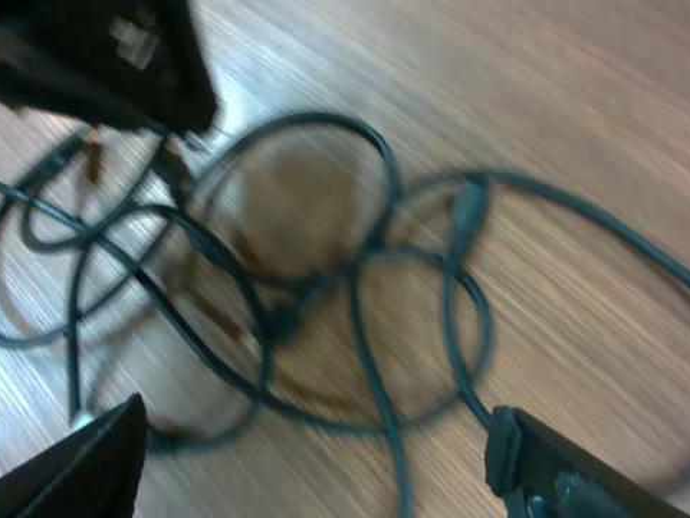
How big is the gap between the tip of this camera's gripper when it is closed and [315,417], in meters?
0.122

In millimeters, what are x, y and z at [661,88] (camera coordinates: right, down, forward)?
(164, -88, 246)

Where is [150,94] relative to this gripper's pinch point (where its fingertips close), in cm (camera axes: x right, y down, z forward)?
(-5.7, -8.7, 4.9)

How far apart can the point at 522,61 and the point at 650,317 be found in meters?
0.147

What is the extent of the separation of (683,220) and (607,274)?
0.046 meters

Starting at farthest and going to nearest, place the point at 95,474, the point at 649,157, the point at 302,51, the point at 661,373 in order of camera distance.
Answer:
the point at 302,51 > the point at 649,157 > the point at 661,373 > the point at 95,474

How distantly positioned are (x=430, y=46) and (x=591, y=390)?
19.6 centimetres

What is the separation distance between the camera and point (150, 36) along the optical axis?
143 mm

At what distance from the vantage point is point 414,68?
262 mm

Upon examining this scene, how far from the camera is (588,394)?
206 millimetres

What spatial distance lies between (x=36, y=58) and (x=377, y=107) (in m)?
0.176

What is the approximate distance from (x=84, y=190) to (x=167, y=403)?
5.12 inches

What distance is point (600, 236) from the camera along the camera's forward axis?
22.6 centimetres

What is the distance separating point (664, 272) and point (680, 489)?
3.60 inches

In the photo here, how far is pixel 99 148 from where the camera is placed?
0.861ft

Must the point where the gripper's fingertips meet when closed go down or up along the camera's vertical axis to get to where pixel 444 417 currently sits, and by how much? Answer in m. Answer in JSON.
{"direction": "down", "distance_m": 0.035}

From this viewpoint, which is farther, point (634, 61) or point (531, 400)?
point (634, 61)

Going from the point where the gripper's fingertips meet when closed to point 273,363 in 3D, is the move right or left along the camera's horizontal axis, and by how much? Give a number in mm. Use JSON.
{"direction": "left", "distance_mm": 29}

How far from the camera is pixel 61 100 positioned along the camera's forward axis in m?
0.165

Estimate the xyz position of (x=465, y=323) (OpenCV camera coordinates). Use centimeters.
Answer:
(5.5, 3.0, 21.9)

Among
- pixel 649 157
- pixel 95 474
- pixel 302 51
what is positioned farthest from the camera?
pixel 302 51

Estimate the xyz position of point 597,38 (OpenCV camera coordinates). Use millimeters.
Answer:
(137, -120, 258)

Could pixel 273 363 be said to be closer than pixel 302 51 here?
Yes

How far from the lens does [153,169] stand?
0.255 m

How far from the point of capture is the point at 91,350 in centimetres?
22.8

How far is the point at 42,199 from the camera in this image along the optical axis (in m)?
0.255

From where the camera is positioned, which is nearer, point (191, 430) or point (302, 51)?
point (191, 430)
